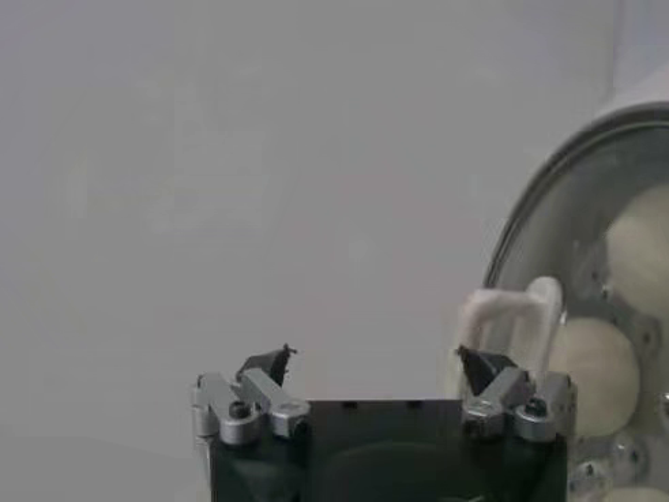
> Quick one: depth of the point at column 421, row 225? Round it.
23 inches.
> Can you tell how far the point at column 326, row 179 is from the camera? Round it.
Around 23 inches.
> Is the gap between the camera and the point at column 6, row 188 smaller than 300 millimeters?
no
